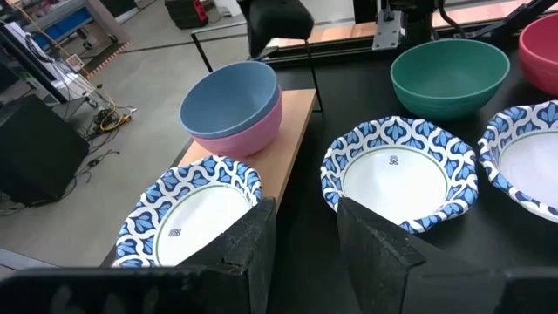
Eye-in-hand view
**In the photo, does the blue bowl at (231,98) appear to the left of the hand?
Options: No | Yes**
Yes

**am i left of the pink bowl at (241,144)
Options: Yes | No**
No

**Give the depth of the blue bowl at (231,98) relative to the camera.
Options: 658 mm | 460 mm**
460 mm

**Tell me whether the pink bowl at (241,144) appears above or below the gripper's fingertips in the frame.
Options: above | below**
above

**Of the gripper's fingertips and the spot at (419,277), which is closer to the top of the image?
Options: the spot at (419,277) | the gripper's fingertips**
the gripper's fingertips

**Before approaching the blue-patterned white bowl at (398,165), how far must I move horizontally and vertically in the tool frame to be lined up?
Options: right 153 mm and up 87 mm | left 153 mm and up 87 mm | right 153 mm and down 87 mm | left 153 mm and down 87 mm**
right 153 mm and down 87 mm

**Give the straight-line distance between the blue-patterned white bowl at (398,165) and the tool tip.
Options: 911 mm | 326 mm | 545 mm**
326 mm

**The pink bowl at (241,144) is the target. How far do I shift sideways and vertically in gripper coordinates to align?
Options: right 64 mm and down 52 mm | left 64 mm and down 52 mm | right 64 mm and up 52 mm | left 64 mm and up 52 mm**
left 64 mm and down 52 mm

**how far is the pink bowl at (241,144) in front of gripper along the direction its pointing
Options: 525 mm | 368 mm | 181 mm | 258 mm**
258 mm

